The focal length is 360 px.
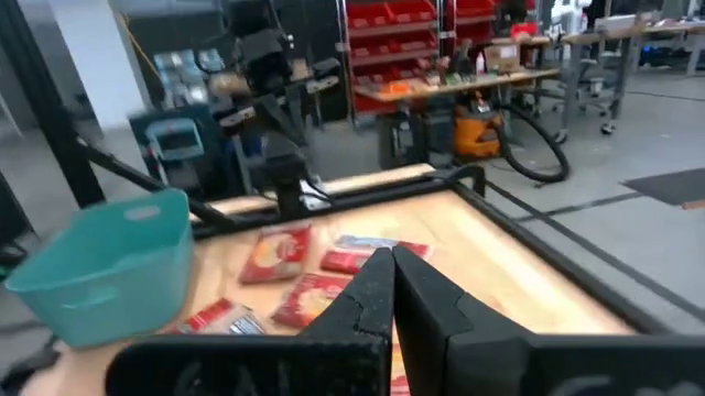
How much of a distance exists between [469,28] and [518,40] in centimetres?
78.9

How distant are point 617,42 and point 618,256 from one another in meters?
2.537

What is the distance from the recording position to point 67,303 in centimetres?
42.8

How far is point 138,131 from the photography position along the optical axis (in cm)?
238.4

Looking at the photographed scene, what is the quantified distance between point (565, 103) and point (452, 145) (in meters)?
1.258

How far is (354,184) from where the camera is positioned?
0.852 meters

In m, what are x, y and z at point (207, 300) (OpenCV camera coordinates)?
(-0.219, 0.150, 0.530)

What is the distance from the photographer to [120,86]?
13.158ft

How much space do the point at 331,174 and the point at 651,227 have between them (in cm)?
220.8

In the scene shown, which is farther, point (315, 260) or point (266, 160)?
point (266, 160)

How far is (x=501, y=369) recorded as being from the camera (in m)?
0.042

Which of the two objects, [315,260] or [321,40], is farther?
[321,40]

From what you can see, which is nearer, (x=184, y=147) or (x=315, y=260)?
(x=315, y=260)

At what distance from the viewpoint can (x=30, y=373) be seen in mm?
439

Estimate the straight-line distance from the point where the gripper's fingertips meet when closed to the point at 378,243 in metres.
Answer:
0.492

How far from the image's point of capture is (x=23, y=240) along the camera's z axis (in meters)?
2.767

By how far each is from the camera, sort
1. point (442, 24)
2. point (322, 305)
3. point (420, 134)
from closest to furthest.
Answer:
point (322, 305) → point (420, 134) → point (442, 24)

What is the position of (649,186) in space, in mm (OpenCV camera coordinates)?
(1975, -94, 2357)

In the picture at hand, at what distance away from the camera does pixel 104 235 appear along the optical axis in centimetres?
63.7

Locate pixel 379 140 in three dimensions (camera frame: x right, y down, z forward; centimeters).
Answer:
(22.9, -54.1, 320.2)

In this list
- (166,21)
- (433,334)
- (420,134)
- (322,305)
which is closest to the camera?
(433,334)

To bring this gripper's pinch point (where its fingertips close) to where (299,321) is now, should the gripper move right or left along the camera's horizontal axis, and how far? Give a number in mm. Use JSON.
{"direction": "left", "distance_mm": 80}

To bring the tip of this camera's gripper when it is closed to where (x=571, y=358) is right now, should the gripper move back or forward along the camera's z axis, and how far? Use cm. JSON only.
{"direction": "back", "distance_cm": 7.4}

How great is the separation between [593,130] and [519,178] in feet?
4.741

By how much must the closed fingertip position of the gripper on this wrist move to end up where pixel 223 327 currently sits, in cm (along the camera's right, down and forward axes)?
(-17.9, 14.5, 34.8)

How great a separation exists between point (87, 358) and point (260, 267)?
0.245 meters

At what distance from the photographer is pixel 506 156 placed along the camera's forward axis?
283.3cm
